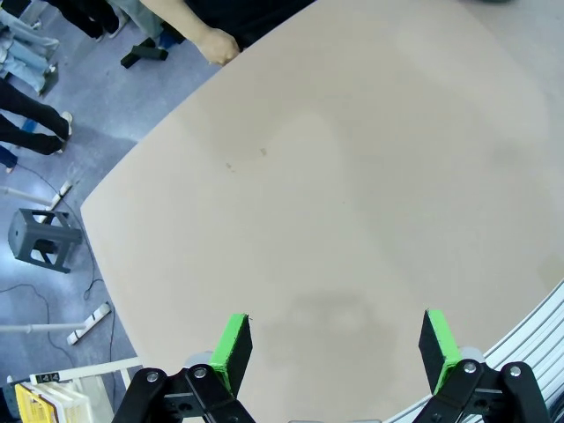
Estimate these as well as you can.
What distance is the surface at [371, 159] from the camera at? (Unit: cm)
40.4
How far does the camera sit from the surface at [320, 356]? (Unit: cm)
38.3
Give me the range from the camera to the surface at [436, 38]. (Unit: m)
0.399
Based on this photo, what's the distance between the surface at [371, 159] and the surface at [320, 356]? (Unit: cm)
26.5
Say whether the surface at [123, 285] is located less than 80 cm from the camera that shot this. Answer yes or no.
Yes.
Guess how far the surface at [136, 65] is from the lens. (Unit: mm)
1875
